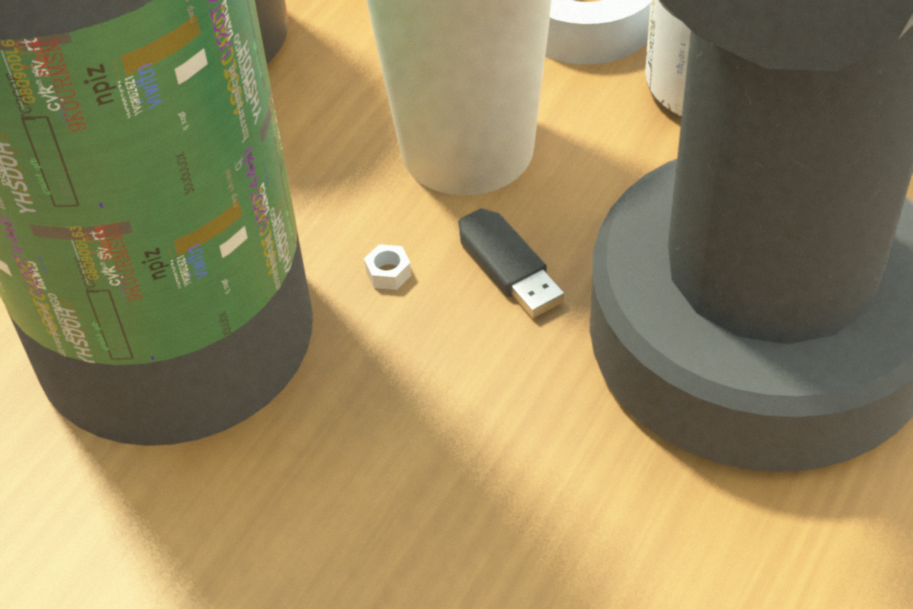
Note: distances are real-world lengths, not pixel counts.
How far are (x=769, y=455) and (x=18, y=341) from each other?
0.766 feet

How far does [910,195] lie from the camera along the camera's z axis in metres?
0.479

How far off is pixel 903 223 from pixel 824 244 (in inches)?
2.71

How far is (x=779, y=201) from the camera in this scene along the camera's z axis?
1.170 feet

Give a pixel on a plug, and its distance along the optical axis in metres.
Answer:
[508, 261], 0.458 metres

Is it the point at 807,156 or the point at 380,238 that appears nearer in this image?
the point at 807,156

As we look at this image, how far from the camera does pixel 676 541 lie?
40.0 cm

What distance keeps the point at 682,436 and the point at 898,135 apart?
110mm

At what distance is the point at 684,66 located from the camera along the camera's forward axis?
0.483 m

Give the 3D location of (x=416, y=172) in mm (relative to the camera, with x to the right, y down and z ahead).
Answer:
(-13, -45, 488)

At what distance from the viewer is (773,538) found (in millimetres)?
399

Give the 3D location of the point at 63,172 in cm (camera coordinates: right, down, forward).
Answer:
(-9.2, -3.1, 33.9)

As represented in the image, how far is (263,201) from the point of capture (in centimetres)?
38.6

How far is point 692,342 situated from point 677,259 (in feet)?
0.079

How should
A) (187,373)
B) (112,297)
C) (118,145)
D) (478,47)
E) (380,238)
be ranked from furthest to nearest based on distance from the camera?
1. (380,238)
2. (478,47)
3. (187,373)
4. (112,297)
5. (118,145)

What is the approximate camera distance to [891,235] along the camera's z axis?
1.268 ft

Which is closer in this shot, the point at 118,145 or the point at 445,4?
the point at 118,145

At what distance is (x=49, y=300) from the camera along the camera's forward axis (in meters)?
0.379
